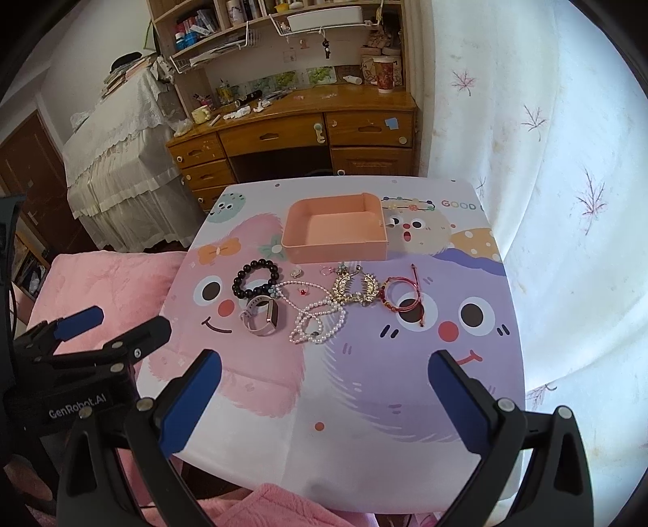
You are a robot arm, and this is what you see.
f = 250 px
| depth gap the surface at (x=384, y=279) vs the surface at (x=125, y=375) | 0.323 metres |
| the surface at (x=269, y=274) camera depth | 0.437 metres |
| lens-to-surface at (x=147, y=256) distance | 0.742 metres |
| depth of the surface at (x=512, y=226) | 0.331 metres |
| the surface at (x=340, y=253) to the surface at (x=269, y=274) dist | 0.132 metres |
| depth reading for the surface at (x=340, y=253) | 0.410 metres |
